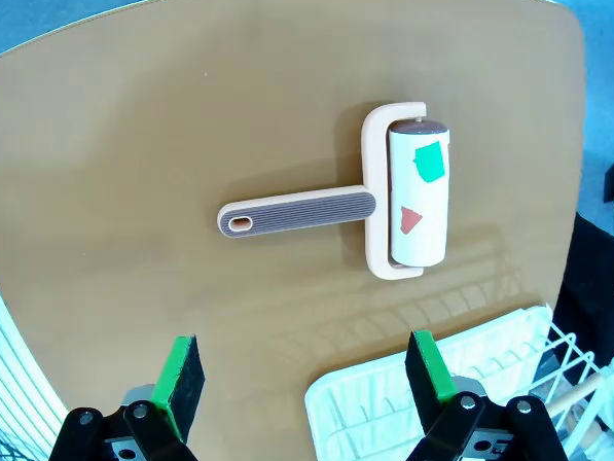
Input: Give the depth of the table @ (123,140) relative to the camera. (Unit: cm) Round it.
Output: around 23 cm
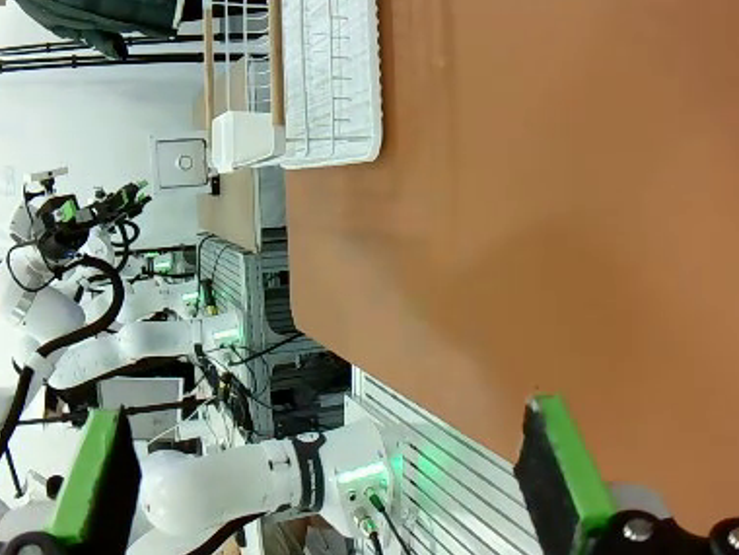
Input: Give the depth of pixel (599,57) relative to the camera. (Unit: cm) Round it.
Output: around 49 cm
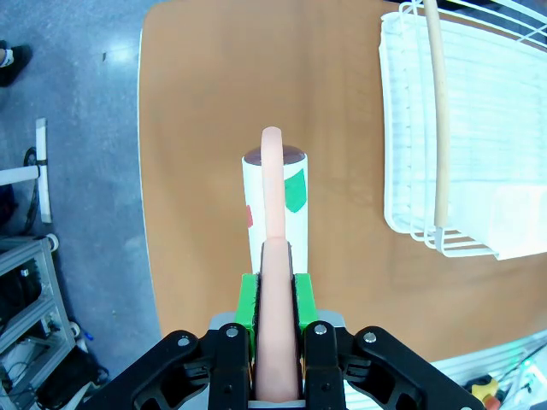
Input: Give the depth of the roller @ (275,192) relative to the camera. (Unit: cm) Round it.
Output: around 15 cm
